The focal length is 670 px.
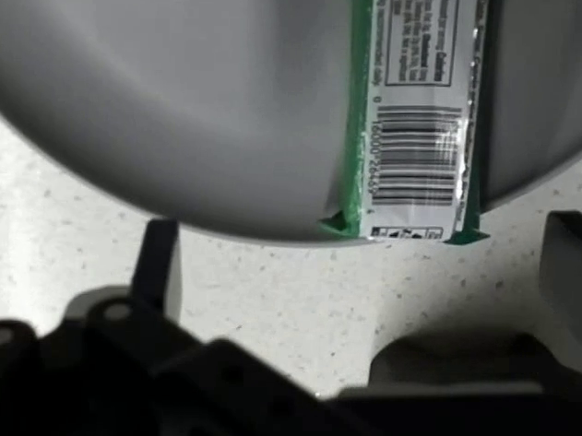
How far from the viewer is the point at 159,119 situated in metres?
0.226

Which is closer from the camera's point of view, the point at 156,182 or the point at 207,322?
the point at 156,182

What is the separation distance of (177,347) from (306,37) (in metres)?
0.144

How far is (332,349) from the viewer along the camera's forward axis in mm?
281

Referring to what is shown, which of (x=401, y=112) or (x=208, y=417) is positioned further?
(x=401, y=112)

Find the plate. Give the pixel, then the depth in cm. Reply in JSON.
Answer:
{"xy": [137, 8], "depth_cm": 21.0}

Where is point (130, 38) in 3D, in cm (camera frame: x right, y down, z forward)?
(-5.3, -5.9, 21.4)

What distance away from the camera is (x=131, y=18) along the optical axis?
0.212 m

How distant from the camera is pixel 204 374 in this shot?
0.091 metres

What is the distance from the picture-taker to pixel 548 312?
0.923ft

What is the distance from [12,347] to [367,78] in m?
0.133

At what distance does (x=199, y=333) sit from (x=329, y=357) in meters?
0.054

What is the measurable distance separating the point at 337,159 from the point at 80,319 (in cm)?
13.7

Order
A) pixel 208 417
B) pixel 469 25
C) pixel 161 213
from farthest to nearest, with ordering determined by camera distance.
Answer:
pixel 161 213
pixel 469 25
pixel 208 417

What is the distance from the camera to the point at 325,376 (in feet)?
0.944

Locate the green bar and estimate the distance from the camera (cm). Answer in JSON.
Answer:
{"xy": [420, 53], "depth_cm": 19.9}

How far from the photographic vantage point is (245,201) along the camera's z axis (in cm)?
23.7

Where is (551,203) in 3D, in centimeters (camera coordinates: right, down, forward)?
(9.6, -0.6, 25.9)

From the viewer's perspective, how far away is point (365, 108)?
0.669 ft
